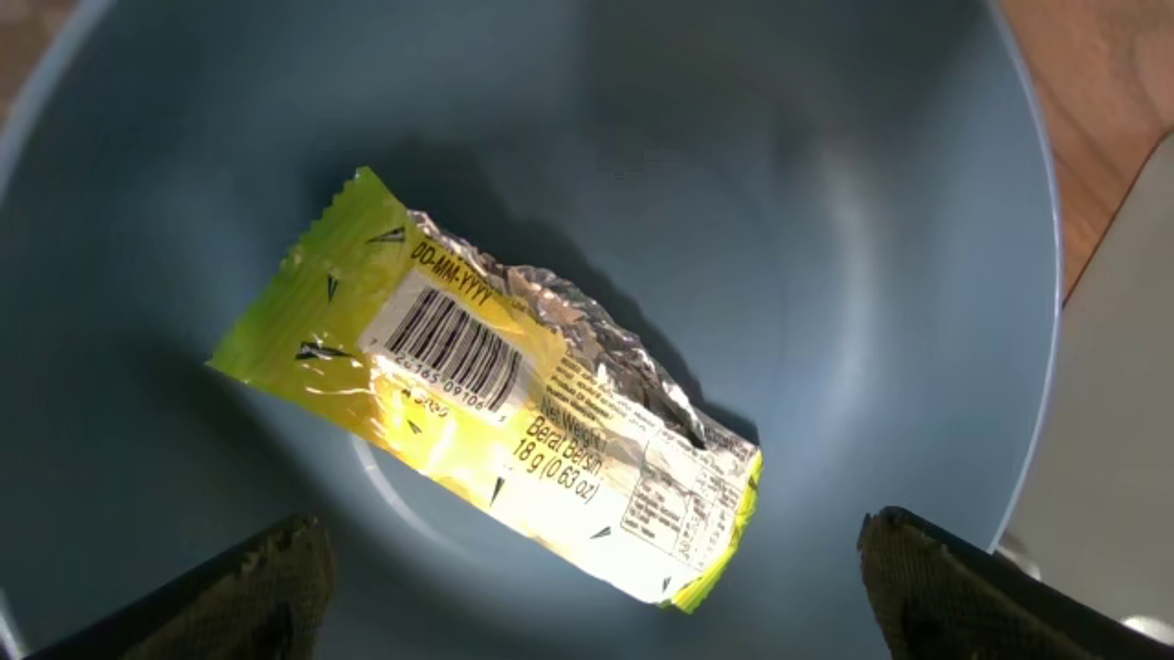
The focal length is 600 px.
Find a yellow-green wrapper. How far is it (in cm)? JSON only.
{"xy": [492, 437], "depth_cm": 11.6}
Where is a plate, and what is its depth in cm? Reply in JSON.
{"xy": [826, 219], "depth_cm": 15.3}
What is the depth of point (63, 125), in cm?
6.8
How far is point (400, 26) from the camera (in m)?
0.10
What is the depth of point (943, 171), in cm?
13.4
